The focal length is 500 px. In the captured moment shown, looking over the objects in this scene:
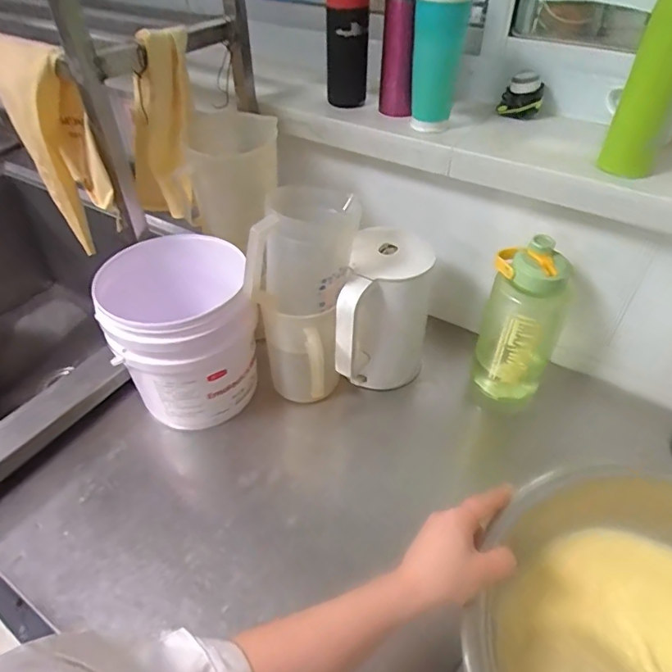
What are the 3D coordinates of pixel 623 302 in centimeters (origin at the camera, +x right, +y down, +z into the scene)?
(44.1, -5.1, 76.8)

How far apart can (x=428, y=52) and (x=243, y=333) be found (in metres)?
0.484

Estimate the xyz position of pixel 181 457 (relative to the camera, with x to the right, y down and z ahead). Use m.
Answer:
(-0.233, 0.184, 0.754)

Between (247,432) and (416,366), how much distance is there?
31.2 cm

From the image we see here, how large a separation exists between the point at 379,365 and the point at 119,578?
0.475 m

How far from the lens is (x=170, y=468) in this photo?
0.737m

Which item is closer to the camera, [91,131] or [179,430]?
[91,131]

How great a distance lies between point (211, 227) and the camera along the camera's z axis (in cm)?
80.0

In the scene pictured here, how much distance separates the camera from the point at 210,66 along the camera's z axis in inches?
31.04

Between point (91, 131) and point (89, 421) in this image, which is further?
point (89, 421)

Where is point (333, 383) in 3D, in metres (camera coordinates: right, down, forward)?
(-0.003, 0.079, 0.834)

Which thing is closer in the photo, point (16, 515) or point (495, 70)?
point (16, 515)

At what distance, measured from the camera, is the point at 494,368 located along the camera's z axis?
0.785m

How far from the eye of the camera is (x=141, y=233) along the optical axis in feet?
2.615

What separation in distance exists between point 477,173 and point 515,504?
478 millimetres

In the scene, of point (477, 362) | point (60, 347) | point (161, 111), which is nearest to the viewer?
point (161, 111)

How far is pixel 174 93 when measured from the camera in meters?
0.740

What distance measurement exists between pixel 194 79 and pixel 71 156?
241mm

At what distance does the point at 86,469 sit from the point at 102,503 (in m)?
0.067

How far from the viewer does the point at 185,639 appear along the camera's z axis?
36.7cm

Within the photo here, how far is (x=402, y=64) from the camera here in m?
0.773

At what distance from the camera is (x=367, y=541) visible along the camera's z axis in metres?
0.678

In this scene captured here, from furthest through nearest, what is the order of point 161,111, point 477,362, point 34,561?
point 477,362 → point 161,111 → point 34,561
